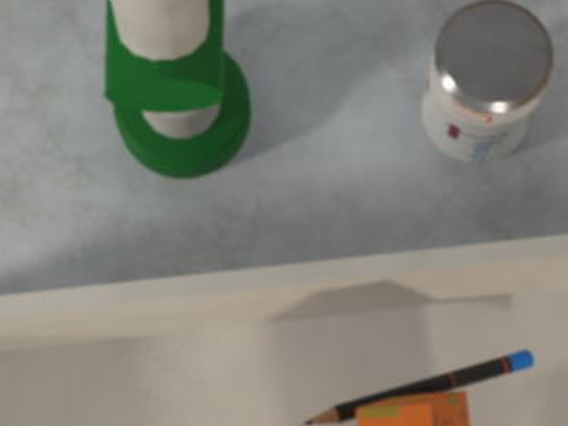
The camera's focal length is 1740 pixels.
Along the viewing direction, how far away is the can at pixel column 485, row 80 in metres? Leave out the unit. 0.961
How far is the pencil at pixel column 431, row 385 from where the picture was taken in metres? Leave out the unit. 0.999
how far is the pencil at pixel column 431, row 385 from pixel column 503, row 143 in real life
Use metres. Leave out the unit. 0.151
how far between the can at pixel column 485, row 80 and pixel column 157, row 120
Use metres. Leave out the unit. 0.195
Please give distance of pixel column 540, row 123 from pixel column 363, row 231. Use metres. Leave out the unit. 0.130
From this vantage point, how far off is pixel column 493, row 22 in metres? Leave out the unit. 0.969
